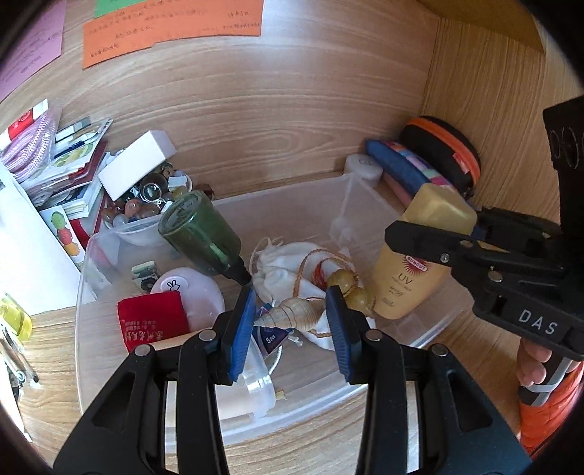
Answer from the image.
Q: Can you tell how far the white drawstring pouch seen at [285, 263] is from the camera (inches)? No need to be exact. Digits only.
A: 6
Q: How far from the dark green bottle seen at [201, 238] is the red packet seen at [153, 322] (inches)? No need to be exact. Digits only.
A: 3
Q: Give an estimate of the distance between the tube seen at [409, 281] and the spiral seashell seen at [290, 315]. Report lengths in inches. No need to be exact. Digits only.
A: 3
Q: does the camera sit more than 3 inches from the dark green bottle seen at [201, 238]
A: yes
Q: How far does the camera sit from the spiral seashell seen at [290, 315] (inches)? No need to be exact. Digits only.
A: 4
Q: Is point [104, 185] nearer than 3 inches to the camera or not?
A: no
